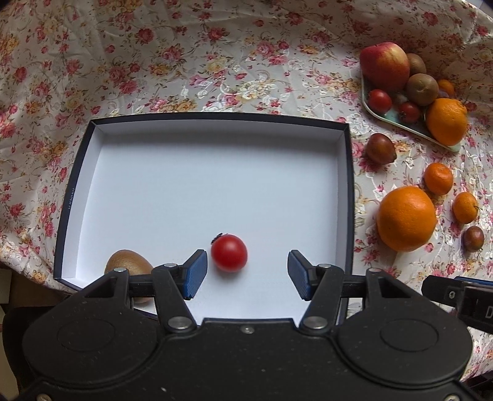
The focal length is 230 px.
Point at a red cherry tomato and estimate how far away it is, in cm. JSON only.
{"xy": [228, 250], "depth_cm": 20.0}
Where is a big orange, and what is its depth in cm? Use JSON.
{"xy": [406, 217], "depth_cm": 17.0}
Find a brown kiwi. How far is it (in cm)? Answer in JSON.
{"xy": [136, 263], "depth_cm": 19.6}
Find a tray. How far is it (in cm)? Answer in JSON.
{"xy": [154, 187], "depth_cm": 24.9}
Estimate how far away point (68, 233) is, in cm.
21.9
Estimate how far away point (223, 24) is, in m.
0.267
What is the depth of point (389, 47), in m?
0.206
